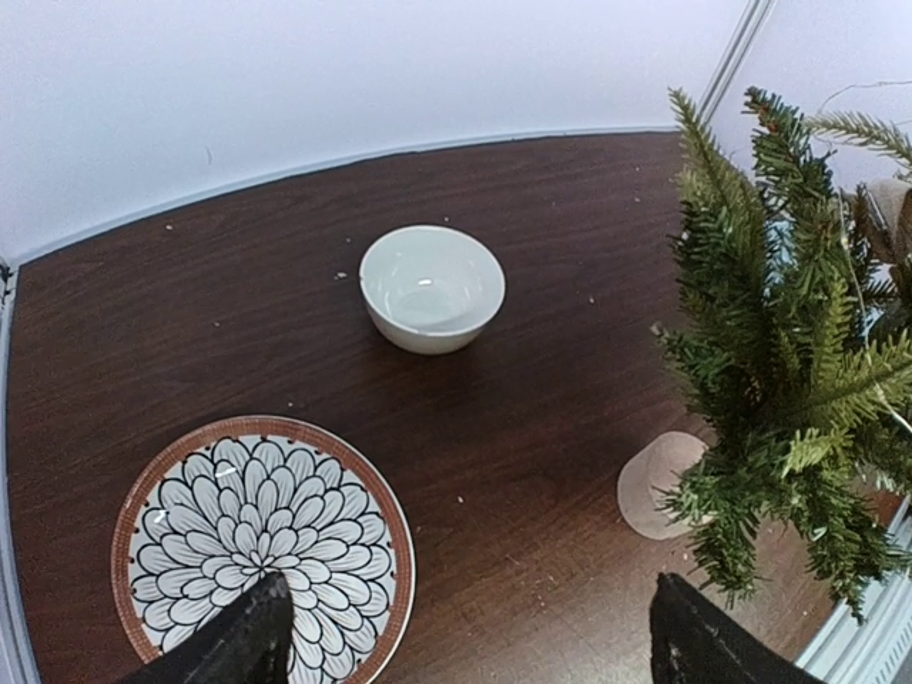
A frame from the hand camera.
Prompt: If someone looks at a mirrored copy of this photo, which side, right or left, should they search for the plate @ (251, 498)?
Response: Right

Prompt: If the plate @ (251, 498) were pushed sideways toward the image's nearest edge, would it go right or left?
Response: Left

